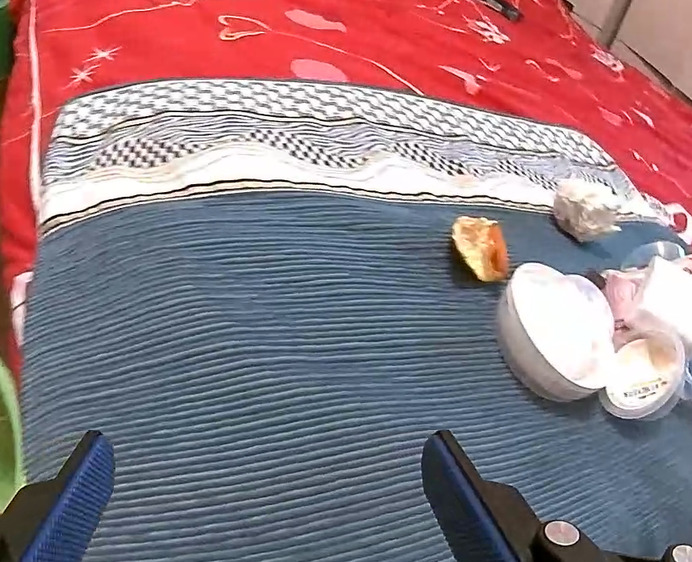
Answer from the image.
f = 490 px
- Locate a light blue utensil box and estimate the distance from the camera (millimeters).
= Not in frame
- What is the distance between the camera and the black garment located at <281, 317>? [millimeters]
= Not in the image
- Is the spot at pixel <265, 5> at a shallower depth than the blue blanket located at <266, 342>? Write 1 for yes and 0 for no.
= 0
